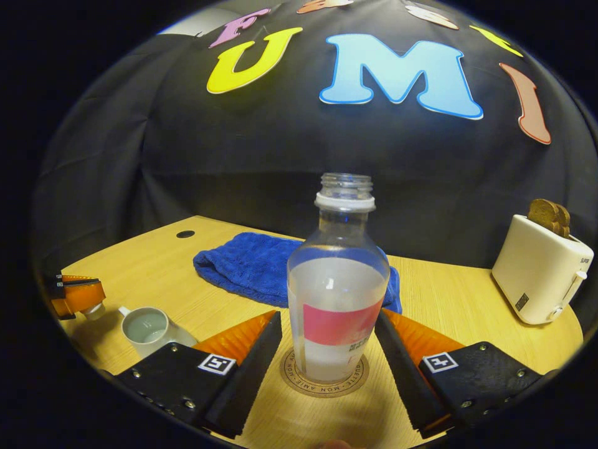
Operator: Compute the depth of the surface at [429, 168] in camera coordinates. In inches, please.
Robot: 13.2
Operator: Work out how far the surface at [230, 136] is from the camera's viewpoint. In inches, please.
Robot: 20.7
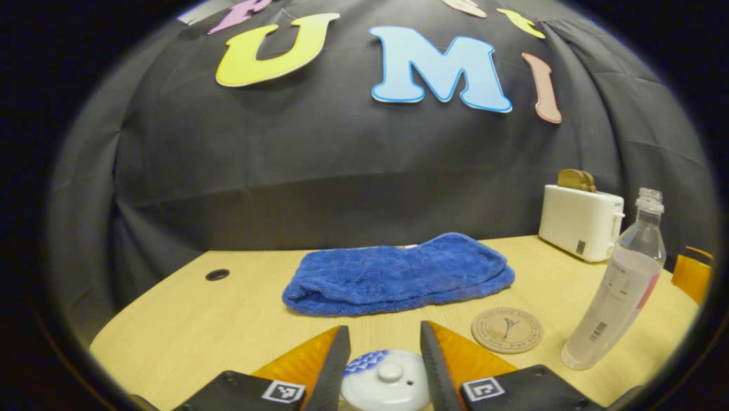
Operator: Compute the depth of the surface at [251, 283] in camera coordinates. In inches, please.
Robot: 14.5
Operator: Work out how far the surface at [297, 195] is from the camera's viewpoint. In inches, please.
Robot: 20.1
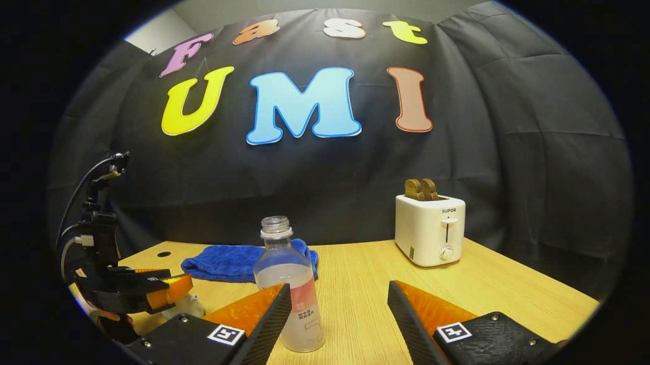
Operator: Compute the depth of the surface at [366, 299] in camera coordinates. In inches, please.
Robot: 10.9
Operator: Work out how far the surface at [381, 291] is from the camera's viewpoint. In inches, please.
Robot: 11.8
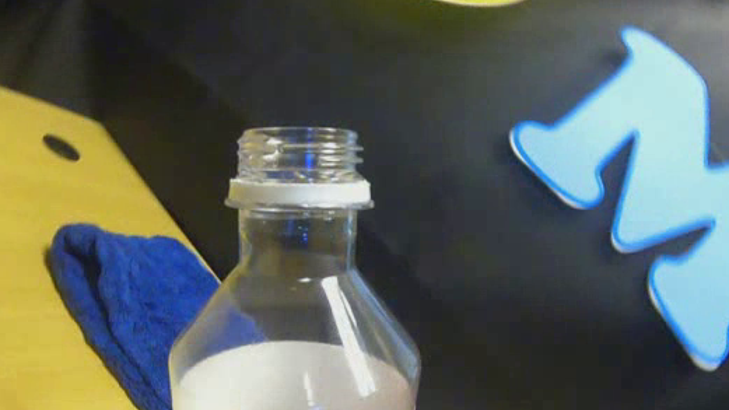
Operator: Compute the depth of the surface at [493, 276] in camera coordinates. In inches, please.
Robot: 17.6
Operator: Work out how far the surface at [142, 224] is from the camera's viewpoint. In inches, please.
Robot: 19.2
